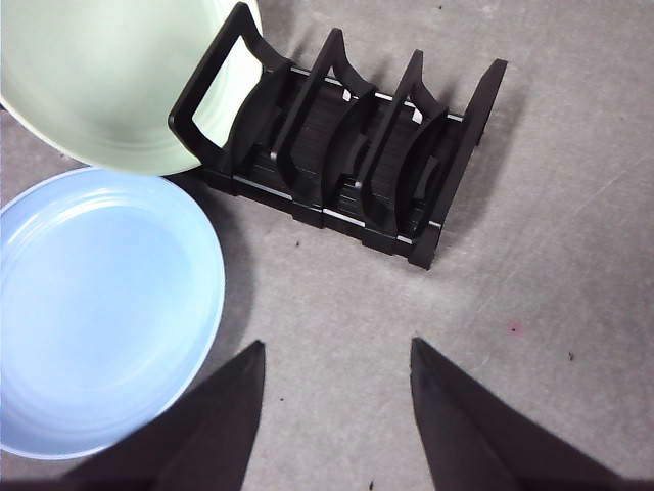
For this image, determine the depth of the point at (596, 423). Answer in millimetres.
280 millimetres.
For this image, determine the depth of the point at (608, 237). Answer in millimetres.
315 millimetres.
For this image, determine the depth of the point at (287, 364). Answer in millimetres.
311 millimetres.
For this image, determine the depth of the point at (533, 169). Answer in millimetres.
337 millimetres.
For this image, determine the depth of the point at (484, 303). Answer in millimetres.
310 millimetres.
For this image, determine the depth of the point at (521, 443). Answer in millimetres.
73 millimetres.
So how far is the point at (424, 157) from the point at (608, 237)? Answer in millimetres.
136 millimetres.
